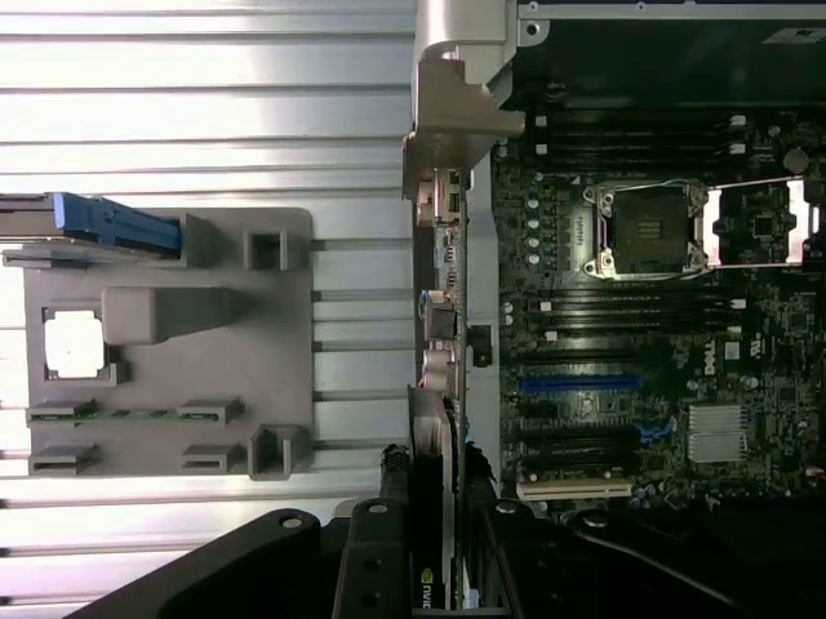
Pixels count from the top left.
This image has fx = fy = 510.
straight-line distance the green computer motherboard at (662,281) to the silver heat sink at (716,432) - 126 millimeters
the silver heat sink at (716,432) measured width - 45 millimeters
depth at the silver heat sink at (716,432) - 392 millimeters
